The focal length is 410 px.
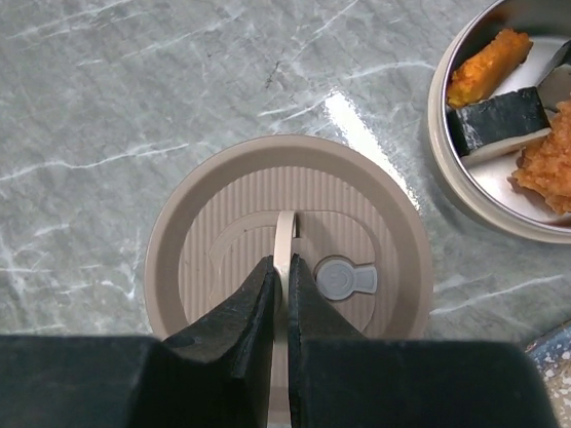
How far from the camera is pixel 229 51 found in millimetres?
254

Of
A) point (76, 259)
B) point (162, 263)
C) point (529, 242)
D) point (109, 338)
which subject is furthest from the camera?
point (76, 259)

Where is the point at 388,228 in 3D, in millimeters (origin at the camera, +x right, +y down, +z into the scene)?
(42, 6, 163)

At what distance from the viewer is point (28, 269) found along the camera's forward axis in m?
0.277

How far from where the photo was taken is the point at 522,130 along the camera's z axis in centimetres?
16.9

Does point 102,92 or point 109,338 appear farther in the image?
point 102,92

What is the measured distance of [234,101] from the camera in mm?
251

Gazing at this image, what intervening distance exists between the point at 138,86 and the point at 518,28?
22.2 cm

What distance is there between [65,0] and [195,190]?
0.709 feet

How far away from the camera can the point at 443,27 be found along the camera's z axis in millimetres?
227

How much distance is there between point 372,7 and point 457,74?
9.2 centimetres

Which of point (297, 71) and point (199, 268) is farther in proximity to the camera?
point (297, 71)

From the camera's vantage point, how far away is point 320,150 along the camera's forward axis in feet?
0.526

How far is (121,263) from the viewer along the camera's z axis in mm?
262

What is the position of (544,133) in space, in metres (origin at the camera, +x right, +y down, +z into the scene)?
(0.113, -0.035, 0.171)

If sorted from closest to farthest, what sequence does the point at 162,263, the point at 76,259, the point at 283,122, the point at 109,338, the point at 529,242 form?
the point at 109,338, the point at 162,263, the point at 529,242, the point at 283,122, the point at 76,259

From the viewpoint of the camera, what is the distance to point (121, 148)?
267mm

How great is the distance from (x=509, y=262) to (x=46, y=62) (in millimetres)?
323

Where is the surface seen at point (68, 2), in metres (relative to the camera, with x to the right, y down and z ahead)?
(-0.150, -0.146, 0.282)

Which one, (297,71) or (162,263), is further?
(297,71)

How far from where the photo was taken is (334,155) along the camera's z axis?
0.525 feet

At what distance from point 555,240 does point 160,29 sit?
25.7 cm

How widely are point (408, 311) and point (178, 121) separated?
7.22 inches
